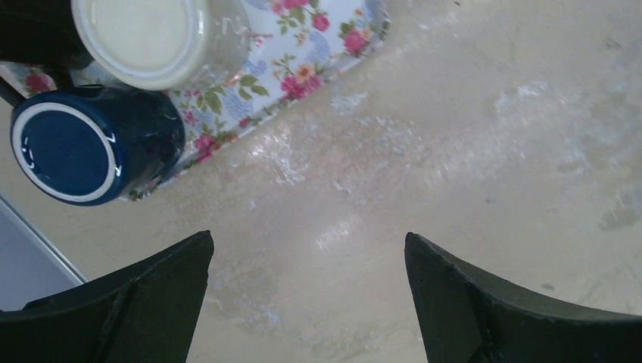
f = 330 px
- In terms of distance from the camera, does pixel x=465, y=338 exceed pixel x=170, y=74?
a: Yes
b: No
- b: No
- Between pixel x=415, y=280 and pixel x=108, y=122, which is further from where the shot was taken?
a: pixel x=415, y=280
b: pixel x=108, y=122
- b: pixel x=108, y=122
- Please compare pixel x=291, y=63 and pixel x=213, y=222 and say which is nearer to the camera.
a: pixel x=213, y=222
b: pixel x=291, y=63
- b: pixel x=291, y=63
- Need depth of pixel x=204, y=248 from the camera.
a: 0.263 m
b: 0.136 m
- b: 0.136 m
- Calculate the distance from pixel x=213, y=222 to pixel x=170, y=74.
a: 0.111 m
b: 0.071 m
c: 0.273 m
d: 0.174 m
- d: 0.174 m
